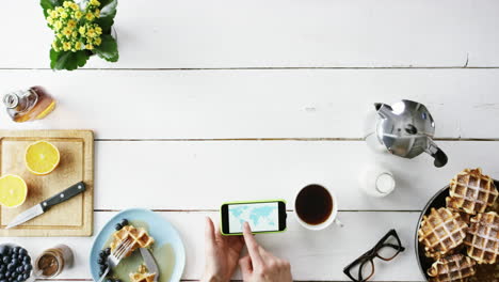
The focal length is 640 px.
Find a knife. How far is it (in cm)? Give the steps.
Location: (47, 204)
Edge pixels: (5, 228), (84, 184)
Size in pixels = √((84 - 5)² + (228 - 184)²) = 90 px
Real size ≈ 18.6 cm
Distance from the camera = focal length × real size / size in pixels = 640 × 18.6 / 90 = 132.3 cm
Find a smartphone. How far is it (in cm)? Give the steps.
Location: (253, 216)
Edge pixels: (222, 218), (285, 215)
Size in pixels = √((285 - 222)² + (218 - 215)²) = 63 px
Real size ≈ 12.5 cm
Distance from the camera = focal length × real size / size in pixels = 640 × 12.5 / 63 = 127.0 cm
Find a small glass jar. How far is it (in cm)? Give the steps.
Location: (53, 262)
Edge pixels: (35, 273), (70, 250)
Size in pixels = √((70 - 35)² + (273 - 250)²) = 42 px
Real size ≈ 8.6 cm
Distance from the camera = focal length × real size / size in pixels = 640 × 8.6 / 42 = 131.0 cm
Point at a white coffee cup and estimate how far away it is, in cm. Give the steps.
Location: (325, 221)
Edge pixels: (294, 199), (342, 223)
Size in pixels = √((342 - 294)² + (223 - 199)²) = 54 px
Real size ≈ 10.6 cm
Distance from the camera = focal length × real size / size in pixels = 640 × 10.6 / 54 = 125.6 cm
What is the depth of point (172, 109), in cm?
132.7
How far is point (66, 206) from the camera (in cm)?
131.9
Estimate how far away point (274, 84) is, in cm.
132.2
